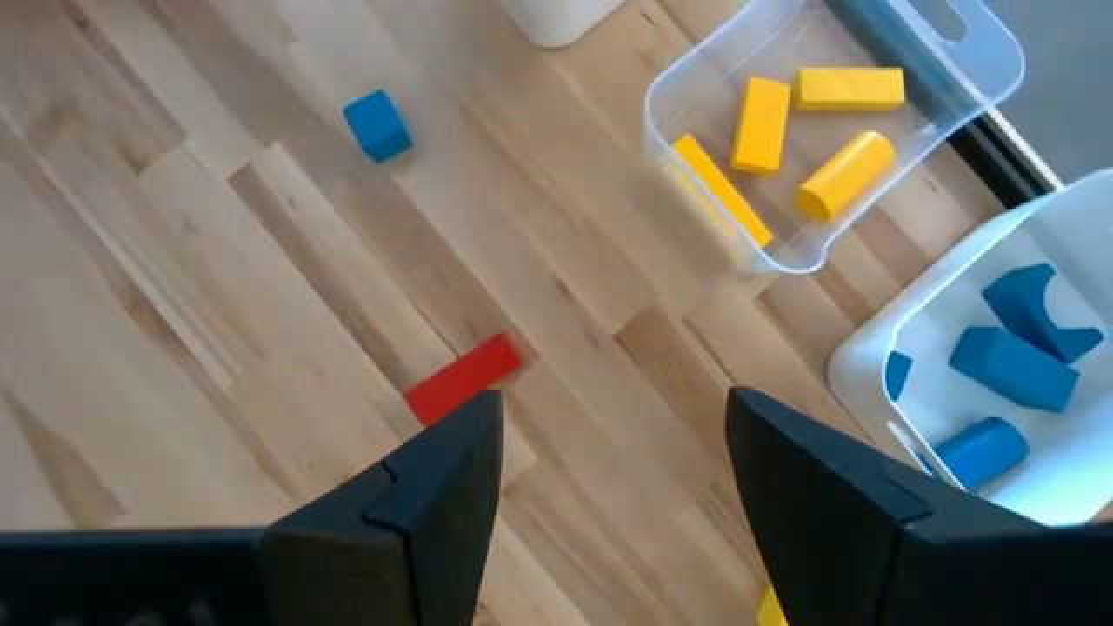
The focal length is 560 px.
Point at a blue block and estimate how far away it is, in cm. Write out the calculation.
Pixel: (995, 357)
Edge pixels: (1001, 393), (1028, 344)
Size in pixels = √((1028 - 1001)² + (393 - 344)²) = 56 px
True size ≈ 3.5 cm
Distance = focal length · true size / size in pixels = 560 · 3.5 / 56 = 35.0 cm
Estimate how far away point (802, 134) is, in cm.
39.4
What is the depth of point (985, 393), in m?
0.378
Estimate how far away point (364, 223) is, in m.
0.383
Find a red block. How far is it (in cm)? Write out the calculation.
Pixel: (489, 364)
Edge pixels: (415, 410), (514, 346)
Size in pixels = √((514 - 415)² + (410 - 346)²) = 118 px
True size ≈ 7.6 cm
Distance = focal length · true size / size in pixels = 560 · 7.6 / 118 = 36.1 cm
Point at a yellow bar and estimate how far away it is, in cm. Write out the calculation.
Pixel: (762, 115)
Edge pixels: (753, 173), (769, 80)
Size in pixels = √((769 - 753)² + (173 - 80)²) = 94 px
True size ≈ 6.4 cm
Distance = focal length · true size / size in pixels = 560 · 6.4 / 94 = 38.1 cm
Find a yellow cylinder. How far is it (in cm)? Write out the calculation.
Pixel: (863, 159)
Edge pixels: (830, 158), (861, 192)
Size in pixels = √((861 - 830)² + (192 - 158)²) = 46 px
True size ≈ 2.9 cm
Distance = focal length · true size / size in pixels = 560 · 2.9 / 46 = 35.3 cm
